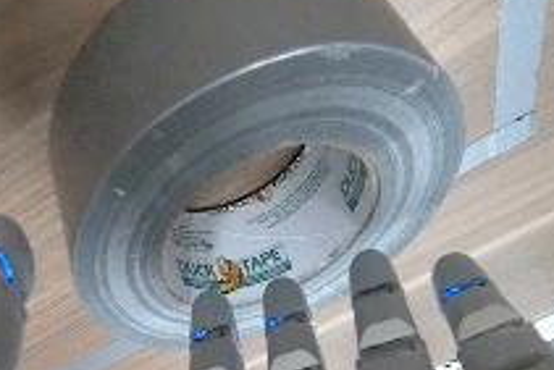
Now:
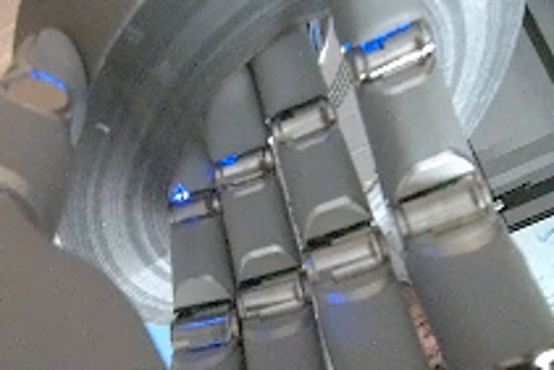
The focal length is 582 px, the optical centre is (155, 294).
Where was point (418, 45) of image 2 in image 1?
moved
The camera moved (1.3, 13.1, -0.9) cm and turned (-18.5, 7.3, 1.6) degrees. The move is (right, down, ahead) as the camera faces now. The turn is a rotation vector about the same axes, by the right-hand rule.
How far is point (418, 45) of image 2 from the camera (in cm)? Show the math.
Match in image 1: it moved, so can't triangulate
Depth: about 10.3 cm
